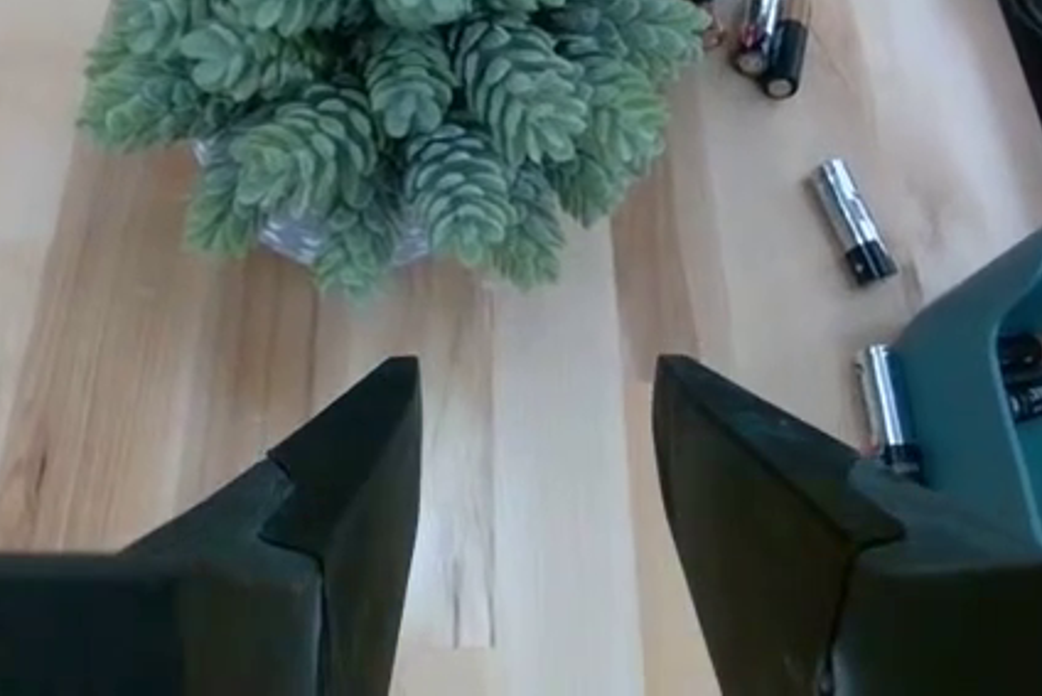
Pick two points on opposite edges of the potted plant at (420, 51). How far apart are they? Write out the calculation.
Actual size ≈ 12.9 cm
Opposite edges: (92, 51), (696, 51)
Size in the image = 696 - 92 = 604 px
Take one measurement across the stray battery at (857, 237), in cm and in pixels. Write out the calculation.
Actual size ≈ 4.8 cm
Opposite edges: (821, 164), (878, 278)
Size in the image = √((878 - 821)² + (278 - 164)²) = 127 px
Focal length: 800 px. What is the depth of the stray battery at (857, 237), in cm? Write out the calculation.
Depth = focal length × actual size / size in the image = 800 × 4.8 / 127 = 30.2 cm
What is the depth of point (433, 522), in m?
0.22
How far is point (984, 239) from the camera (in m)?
0.33
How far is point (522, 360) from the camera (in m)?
0.25
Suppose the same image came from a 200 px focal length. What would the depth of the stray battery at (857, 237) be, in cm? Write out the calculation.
Depth = focal length × actual size / size in the image = 200 × 4.8 / 127 = 7.6 cm
